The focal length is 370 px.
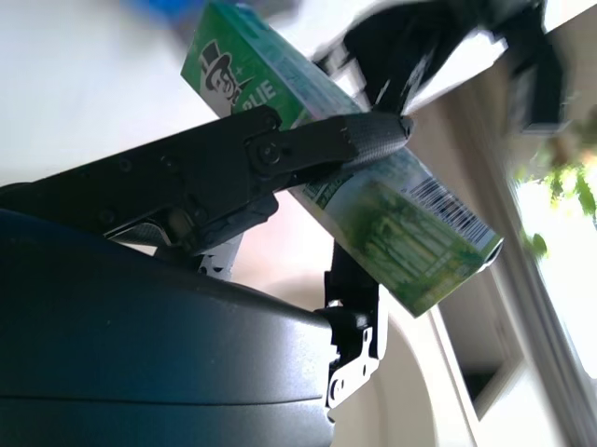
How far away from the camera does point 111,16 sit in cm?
27.9

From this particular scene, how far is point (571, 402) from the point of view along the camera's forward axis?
158.4 centimetres

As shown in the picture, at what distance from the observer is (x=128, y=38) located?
30.5 centimetres

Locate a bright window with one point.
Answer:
(570, 243)

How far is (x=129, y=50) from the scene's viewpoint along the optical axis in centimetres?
31.7

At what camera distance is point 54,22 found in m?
0.267
